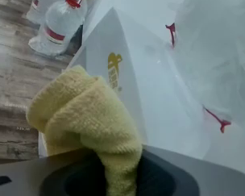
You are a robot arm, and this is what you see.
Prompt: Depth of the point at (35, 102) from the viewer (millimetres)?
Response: 79

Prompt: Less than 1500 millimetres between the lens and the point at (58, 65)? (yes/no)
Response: Yes

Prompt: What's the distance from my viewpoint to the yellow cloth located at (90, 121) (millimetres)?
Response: 77

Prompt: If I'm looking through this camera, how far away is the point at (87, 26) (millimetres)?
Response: 1113

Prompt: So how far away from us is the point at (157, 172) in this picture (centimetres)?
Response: 7.3

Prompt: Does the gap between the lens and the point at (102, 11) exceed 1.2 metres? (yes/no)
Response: No

